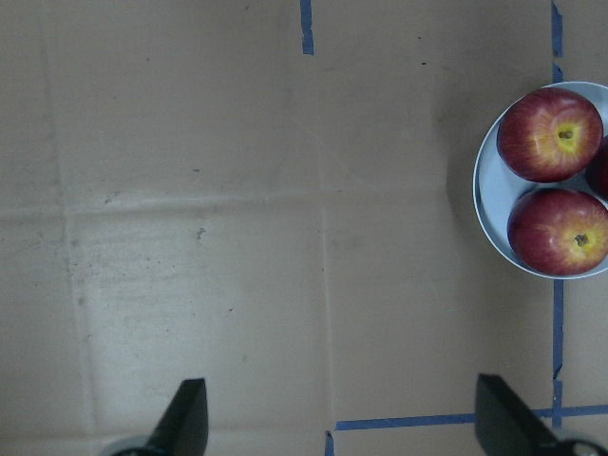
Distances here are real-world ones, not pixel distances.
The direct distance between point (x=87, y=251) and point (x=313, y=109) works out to 10.1 inches.
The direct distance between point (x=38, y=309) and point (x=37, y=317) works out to 0.3 inches.
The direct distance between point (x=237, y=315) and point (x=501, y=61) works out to 13.8 inches.
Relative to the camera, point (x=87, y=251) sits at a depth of 16.9 inches.
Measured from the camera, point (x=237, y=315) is 17.2 inches away.
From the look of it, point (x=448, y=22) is 16.1 inches from the camera.
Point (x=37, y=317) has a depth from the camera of 17.1 inches.
